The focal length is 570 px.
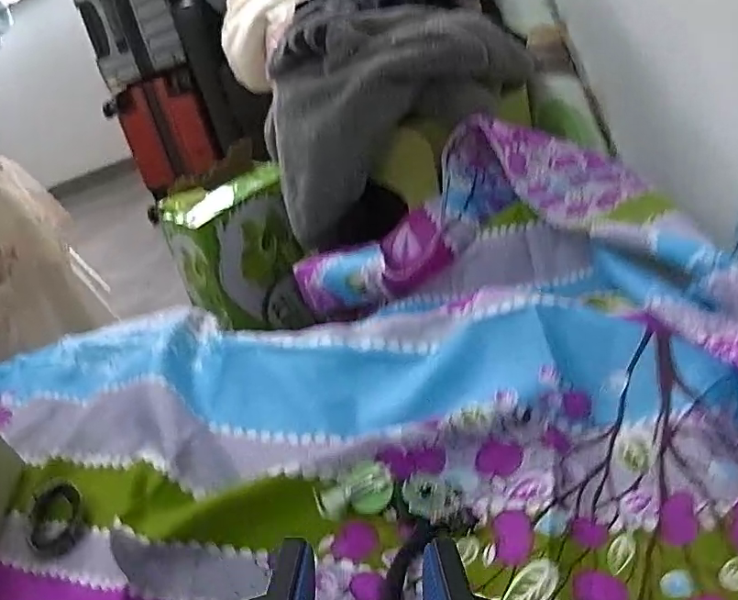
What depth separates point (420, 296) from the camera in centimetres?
53.0

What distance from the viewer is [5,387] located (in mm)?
403

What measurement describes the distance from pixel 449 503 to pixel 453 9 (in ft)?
2.122

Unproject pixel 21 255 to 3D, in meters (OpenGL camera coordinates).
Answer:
(-0.506, 0.088, -0.716)

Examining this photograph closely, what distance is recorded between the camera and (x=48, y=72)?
73.55 inches

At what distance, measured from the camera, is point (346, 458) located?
264 millimetres

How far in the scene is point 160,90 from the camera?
55.66 inches

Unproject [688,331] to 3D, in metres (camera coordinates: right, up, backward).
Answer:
(0.184, -0.011, -0.289)

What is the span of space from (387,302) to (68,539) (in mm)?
367

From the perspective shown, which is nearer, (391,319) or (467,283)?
(391,319)

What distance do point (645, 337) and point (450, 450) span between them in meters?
0.123

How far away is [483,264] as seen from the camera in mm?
516

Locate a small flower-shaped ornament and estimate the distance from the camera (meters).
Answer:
(432, 501), 0.246 meters

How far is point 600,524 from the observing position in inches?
8.98

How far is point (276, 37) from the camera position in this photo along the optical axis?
0.914m

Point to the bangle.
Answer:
[56,516]

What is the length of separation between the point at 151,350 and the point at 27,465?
11.9 centimetres

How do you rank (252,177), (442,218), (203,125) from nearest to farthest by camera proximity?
1. (442,218)
2. (252,177)
3. (203,125)

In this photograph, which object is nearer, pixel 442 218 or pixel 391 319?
pixel 391 319
